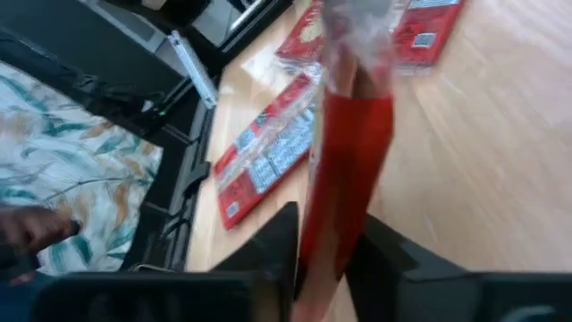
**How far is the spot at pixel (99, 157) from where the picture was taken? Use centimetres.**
About 216.1 cm.

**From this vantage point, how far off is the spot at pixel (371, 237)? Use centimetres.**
About 7.4 cm.

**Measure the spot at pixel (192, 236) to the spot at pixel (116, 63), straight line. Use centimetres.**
About 292.3 cm.

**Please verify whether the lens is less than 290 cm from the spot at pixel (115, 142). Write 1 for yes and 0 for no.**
1

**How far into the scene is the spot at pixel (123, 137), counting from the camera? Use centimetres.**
About 239.4 cm.

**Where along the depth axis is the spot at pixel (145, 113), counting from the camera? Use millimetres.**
About 656 mm.

